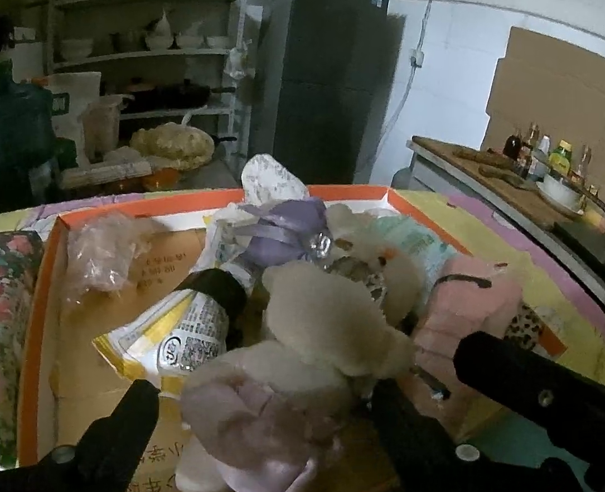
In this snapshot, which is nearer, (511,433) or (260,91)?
(511,433)

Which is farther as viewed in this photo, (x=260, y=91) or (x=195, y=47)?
(x=260, y=91)

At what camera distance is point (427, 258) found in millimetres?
185

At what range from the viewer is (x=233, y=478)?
90 mm

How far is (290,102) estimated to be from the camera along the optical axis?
5.559 ft

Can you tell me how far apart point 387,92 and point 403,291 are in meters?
2.071

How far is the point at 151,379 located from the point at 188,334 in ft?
0.088

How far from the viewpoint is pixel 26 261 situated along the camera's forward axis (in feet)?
0.441

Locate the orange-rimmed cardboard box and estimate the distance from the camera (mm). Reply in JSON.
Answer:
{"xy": [40, 316], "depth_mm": 132}

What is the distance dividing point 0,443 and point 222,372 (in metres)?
0.086

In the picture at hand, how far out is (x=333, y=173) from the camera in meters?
2.111

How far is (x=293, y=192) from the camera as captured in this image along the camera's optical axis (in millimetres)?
209

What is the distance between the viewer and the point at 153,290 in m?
0.197

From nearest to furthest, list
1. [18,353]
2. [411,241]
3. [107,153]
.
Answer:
[18,353] < [411,241] < [107,153]

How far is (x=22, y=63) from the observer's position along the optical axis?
0.866 metres

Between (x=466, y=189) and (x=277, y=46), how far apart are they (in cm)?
124.7

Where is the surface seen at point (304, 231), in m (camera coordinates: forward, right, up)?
(0.173, 0.001, 0.007)

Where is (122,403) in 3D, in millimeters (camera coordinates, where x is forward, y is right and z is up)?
(83, -53, -46)
